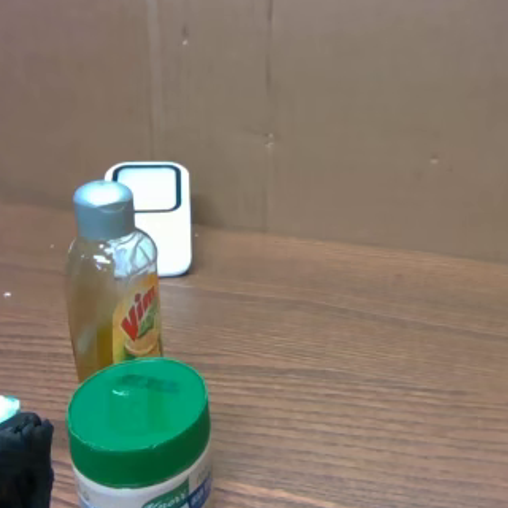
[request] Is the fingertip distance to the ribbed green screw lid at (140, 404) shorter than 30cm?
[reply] yes
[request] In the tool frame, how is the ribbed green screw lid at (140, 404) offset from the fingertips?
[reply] left by 8.7cm / down by 9.7cm / forward by 12.2cm
